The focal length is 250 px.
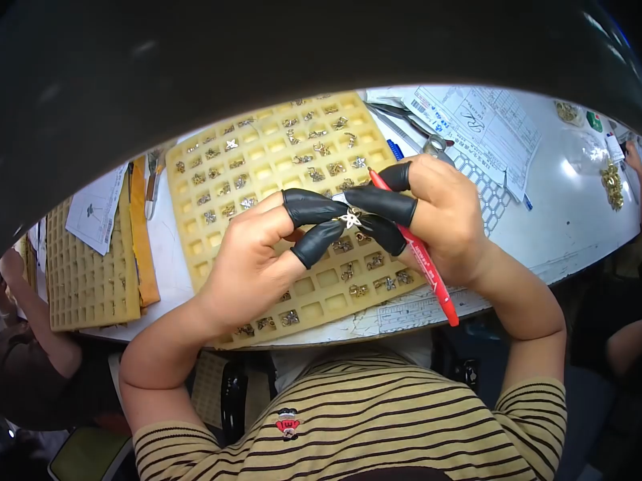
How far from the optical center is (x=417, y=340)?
487mm

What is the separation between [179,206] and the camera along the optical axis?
25.5 cm

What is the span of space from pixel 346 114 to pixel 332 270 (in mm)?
184

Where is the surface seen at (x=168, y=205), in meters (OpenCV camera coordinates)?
(-0.197, -0.046, 0.272)

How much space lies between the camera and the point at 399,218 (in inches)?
5.46

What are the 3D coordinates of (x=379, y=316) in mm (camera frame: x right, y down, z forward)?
(63, 81, 249)

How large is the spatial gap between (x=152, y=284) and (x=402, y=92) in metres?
0.386

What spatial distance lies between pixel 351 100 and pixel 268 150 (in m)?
0.122

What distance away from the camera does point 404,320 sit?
24.7 centimetres

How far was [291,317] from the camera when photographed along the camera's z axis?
0.795ft

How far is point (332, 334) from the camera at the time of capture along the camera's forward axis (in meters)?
0.248

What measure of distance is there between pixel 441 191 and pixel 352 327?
0.555 feet

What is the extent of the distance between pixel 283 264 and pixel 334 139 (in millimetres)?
167

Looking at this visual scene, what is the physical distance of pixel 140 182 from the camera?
26.2cm

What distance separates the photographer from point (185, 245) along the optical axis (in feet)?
0.805

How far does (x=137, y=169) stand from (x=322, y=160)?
247mm

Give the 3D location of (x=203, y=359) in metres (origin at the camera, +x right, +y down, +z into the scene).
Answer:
(-0.328, 0.341, 0.585)

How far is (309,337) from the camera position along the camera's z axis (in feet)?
0.815
